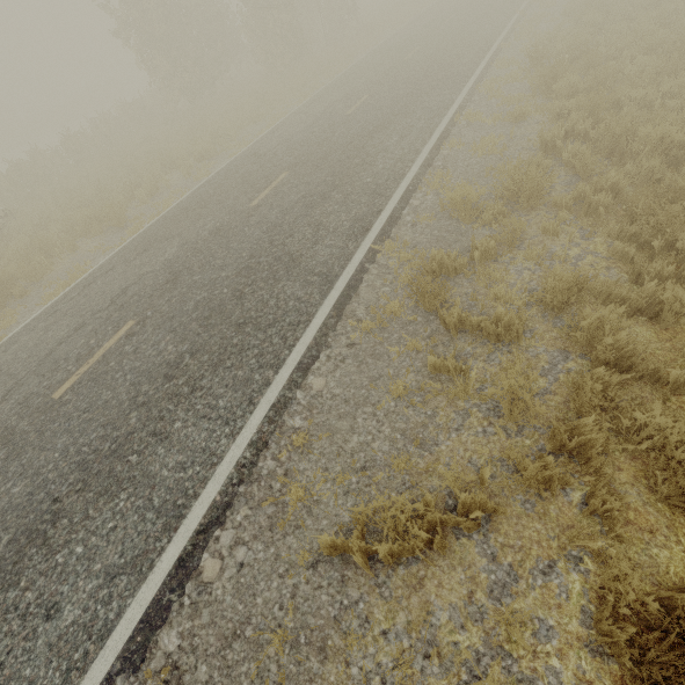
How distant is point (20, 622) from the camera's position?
3.48 meters

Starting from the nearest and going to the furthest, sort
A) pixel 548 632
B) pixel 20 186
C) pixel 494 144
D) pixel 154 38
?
pixel 548 632, pixel 494 144, pixel 20 186, pixel 154 38

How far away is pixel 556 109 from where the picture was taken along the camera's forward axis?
825cm

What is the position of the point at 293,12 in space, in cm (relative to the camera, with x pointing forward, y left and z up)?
(2053, 262, 1775)

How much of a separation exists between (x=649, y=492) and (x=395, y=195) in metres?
6.45

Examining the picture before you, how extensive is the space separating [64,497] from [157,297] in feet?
12.9

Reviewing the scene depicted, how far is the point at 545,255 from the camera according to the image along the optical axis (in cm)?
545

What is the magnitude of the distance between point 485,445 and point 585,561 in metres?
1.18

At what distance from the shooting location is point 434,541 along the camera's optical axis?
3106 mm

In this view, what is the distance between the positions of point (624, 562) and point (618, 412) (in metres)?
1.46

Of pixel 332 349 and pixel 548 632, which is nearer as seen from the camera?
pixel 548 632

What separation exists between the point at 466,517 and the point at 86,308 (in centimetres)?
820

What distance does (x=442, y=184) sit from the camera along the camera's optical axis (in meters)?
7.83

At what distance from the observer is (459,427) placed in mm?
3923

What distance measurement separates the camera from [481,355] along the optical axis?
4.50 metres

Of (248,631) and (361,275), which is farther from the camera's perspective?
(361,275)

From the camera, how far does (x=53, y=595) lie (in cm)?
359

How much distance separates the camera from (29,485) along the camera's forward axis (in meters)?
4.65

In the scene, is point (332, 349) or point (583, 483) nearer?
point (583, 483)

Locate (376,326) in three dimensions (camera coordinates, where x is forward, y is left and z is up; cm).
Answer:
(537, -49, 23)

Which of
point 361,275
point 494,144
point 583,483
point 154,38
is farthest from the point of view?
point 154,38

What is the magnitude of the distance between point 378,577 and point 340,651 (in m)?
0.60

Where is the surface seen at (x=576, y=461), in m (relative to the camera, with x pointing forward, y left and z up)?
(3.40, -2.17, -1.11)
